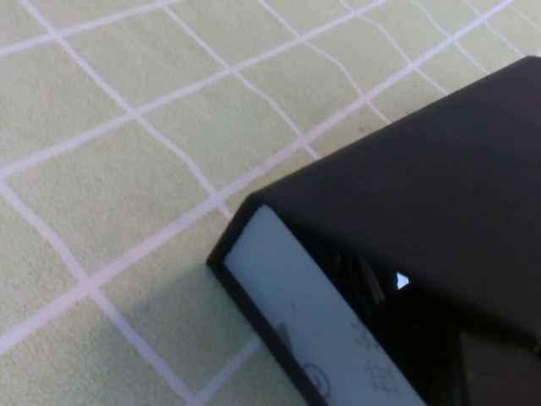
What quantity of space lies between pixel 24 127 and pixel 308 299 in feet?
0.31

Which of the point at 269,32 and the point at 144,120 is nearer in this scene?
the point at 144,120

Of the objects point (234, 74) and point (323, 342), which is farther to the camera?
point (234, 74)

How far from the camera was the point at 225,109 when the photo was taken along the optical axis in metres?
0.18

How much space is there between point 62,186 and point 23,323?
0.04 meters

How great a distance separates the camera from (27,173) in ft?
0.46

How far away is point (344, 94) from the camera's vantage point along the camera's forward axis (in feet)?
0.70

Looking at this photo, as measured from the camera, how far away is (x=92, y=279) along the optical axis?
12.9cm

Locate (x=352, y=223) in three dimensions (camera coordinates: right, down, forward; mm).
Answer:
(21, 3, 126)

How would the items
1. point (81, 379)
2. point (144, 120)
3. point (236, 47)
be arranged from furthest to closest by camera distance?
point (236, 47) → point (144, 120) → point (81, 379)

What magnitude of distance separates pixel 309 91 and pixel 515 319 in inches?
5.35

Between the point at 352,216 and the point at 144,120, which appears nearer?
the point at 352,216

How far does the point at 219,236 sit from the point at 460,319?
3.12 inches

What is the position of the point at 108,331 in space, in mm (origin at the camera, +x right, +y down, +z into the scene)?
(-38, 29, 124)

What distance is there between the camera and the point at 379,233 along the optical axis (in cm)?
12.4

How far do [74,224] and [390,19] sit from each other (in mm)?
201

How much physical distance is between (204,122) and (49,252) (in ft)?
0.23

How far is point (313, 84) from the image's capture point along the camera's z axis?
0.21m

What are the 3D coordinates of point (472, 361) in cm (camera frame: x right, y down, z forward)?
(2.9, 2.2, 7.4)

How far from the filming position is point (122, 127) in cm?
16.0

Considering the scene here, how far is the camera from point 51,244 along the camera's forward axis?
130mm

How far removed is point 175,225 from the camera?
147 millimetres

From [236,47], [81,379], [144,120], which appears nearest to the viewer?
[81,379]
